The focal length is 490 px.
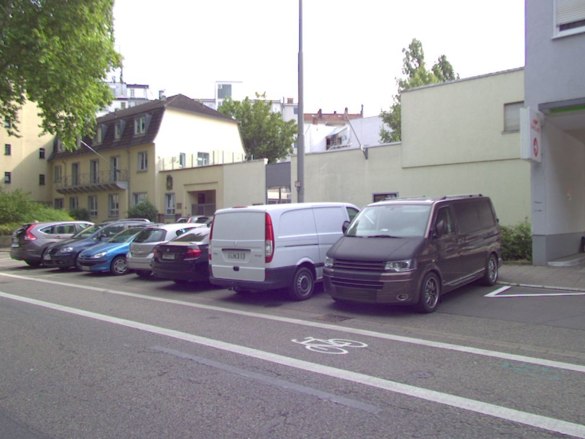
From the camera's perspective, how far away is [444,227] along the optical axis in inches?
330

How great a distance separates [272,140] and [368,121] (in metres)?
17.7

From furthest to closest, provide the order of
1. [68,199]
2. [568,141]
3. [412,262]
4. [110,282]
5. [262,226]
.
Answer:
[68,199]
[568,141]
[110,282]
[262,226]
[412,262]

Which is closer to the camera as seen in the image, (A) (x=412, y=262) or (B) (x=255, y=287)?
(A) (x=412, y=262)

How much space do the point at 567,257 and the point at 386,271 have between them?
7.88 metres

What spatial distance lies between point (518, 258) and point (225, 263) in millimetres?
8333

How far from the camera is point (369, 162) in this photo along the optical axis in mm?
26457

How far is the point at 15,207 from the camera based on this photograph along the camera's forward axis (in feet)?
96.6

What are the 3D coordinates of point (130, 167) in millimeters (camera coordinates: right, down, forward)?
(-13668, -4249, 40737)

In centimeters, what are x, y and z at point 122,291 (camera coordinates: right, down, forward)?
(-393, 161, 1118)

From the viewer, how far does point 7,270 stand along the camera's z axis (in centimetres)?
1718

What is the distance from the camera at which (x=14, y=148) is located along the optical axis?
46920 mm

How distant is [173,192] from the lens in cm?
3780

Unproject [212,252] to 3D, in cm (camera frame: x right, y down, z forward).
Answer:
(-162, 64, 983)

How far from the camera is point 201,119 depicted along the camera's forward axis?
4249cm

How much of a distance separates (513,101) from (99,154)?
35034 mm

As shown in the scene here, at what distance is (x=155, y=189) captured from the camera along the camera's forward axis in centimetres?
3864

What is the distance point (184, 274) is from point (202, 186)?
2564 centimetres

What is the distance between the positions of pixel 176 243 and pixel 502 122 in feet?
55.8

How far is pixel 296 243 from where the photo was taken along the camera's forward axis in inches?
367

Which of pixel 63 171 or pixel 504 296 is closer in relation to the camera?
pixel 504 296

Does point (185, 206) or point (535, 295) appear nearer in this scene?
point (535, 295)

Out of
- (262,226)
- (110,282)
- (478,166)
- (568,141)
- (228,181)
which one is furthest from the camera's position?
(228,181)
